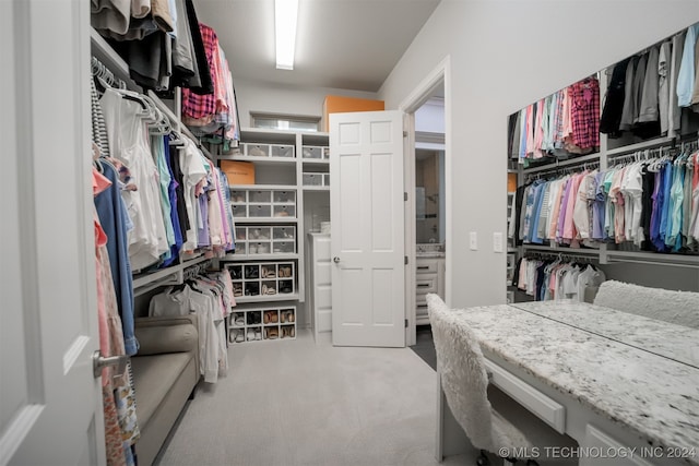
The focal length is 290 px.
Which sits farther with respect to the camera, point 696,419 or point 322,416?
point 322,416

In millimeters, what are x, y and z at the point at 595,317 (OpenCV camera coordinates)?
(948, 324, 1117)

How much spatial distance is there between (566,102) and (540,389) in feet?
3.95

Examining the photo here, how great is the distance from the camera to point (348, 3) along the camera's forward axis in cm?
215

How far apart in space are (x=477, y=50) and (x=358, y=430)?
2381 mm

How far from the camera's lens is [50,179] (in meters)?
0.48

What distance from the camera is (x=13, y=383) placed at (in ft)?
1.25

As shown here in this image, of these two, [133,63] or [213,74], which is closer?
[133,63]

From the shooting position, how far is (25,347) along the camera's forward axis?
1.34ft

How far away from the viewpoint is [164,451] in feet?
4.95

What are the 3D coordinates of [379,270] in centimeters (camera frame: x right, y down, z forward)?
(30, 37, 286)

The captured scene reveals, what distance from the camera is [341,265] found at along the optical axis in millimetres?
2869

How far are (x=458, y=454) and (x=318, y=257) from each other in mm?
1972

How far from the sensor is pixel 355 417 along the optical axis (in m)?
1.76

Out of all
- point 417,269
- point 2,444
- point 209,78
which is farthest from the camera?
point 417,269

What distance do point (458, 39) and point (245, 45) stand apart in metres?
1.83

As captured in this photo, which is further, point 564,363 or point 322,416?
point 322,416

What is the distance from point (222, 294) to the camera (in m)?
2.42

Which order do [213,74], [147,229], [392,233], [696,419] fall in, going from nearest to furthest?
[696,419] < [147,229] < [213,74] < [392,233]

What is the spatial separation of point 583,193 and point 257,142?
2.99m

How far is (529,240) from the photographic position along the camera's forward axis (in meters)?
1.49

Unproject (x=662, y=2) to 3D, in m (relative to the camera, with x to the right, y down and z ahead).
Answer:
(1.04, -0.77, 0.96)

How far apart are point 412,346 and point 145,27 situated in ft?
9.70
